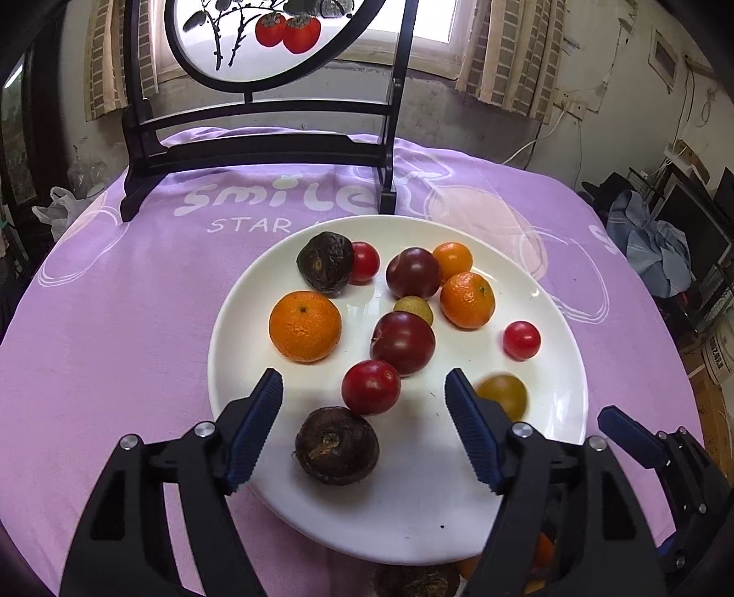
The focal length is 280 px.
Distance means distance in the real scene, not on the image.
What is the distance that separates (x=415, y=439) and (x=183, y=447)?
0.421 feet

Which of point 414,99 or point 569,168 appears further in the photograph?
point 569,168

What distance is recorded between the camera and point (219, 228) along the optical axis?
24.9 cm

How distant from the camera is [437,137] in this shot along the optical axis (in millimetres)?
859

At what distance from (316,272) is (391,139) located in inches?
7.91

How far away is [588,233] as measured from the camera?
337 mm

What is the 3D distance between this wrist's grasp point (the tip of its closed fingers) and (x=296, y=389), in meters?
0.056

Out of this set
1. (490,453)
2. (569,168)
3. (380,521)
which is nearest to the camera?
(490,453)

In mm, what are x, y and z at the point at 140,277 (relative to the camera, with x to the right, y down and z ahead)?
(-205, -23, 200)

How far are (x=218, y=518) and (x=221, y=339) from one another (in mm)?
121

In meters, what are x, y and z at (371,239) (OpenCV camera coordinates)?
(0.008, -0.054, 0.239)

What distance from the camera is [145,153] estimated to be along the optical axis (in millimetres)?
264

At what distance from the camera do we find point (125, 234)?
0.783 feet

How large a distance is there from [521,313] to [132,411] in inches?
12.35

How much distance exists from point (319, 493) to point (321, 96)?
0.990 metres

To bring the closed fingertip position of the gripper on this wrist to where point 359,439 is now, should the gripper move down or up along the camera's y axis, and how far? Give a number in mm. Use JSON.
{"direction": "down", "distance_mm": 31}

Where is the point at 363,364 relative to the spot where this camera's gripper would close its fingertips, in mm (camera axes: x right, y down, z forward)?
(1, -2, 19)

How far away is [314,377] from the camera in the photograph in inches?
6.73

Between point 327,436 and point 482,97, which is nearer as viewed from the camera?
point 327,436

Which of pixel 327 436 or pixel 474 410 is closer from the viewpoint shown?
pixel 474 410

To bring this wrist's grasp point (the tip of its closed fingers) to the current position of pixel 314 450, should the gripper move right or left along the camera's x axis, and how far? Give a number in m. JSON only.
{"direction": "left", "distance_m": 0.023}

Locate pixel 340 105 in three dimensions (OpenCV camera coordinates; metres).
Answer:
(-0.025, -0.223, 0.263)

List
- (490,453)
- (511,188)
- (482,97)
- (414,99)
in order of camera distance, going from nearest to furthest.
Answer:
1. (490,453)
2. (511,188)
3. (482,97)
4. (414,99)

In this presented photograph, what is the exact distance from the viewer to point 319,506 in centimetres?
10.9

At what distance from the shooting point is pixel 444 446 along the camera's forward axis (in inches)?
5.88

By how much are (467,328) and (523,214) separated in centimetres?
23.9

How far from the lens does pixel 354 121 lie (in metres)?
0.815
